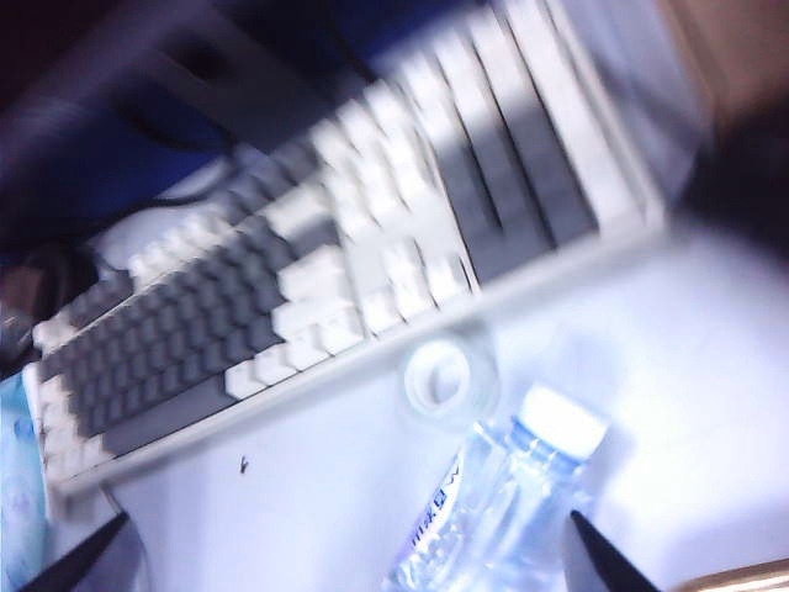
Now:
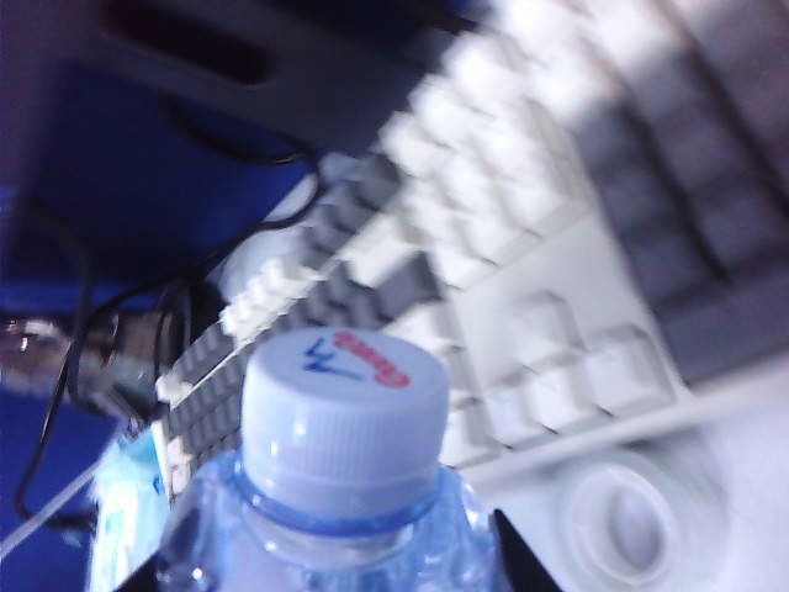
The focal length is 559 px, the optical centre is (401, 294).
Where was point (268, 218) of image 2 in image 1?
[160, 197]
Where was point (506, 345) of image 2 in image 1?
[381, 271]
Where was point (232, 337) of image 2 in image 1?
[135, 280]
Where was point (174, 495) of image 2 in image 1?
[43, 429]
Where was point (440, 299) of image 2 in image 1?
[338, 244]
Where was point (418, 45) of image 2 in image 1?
[331, 83]
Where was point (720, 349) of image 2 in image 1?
[497, 263]
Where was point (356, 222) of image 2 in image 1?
[276, 192]
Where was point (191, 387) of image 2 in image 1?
[79, 329]
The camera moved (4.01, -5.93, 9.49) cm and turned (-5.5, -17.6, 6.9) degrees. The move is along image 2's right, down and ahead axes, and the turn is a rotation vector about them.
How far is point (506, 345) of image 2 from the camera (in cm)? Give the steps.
Same point in image 1: (381, 271)
Lens distortion: small
With the camera's turn undone = (381, 271) rotated by (5.5, 17.6, -6.9) degrees = (551, 207)
Shift in y = 207 − 345 = -138 px
Pixels from centre = 207 − 294 = -87 px
Depth = (focal length × move down − pixels from centre × move ahead) ÷ shift = (559 × (-5.93) − (-87) × 9.49) ÷ (-138) = (-3314.87 − (-825.63)) ÷ (-138) = -2489.24 ÷ (-138) = 18.0 cm
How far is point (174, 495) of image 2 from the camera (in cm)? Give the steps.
Same point in image 1: (43, 429)
Lens distortion: small
With the camera's turn undone = (43, 429) rotated by (5.5, 17.6, -6.9) degrees = (267, 386)
Shift in y = 386 − 495 = -109 px
Pixels from centre = 386 − 294 = 92 px
Depth = (focal length × move down − pixels from centre × move ahead) ÷ shift = (559 × (-5.93) − 92 × 9.49) ÷ (-109) = (-3314.87 − 873.08) ÷ (-109) = -4187.95 ÷ (-109) = 38.4 cm
